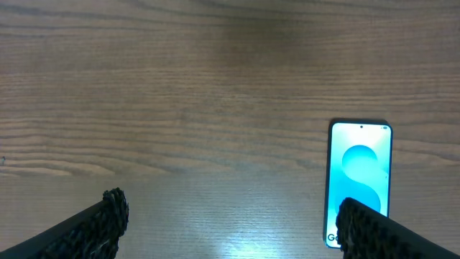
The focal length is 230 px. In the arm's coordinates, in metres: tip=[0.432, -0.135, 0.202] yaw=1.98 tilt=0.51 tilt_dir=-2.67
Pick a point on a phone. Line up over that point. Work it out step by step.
Phone: pixel (358, 176)
Where the gripper would land: (235, 164)
Gap right in the image: about 0.153 m
Gap up in the image: about -0.012 m
Image right, in the arm's axes = (cos(yaw), sin(yaw)) = (cos(1.98), sin(1.98)) = (-0.398, 0.917)
Image up, in the arm's axes = (-sin(yaw), cos(yaw)) = (-0.917, -0.398)
Move = gap right * image right + gap up * image up = 0.153 * (-0.398, 0.917) + (-0.012) * (-0.917, -0.398) = (-0.050, 0.145) m
New position = tip + move = (0.432, -0.135) + (-0.050, 0.145) = (0.382, 0.010) m
Length of the move = sqrt((-0.050)^2 + 0.145^2) = 0.153 m
Already lined up (within 0.02 m)? 0.153 >= 0.02, so no
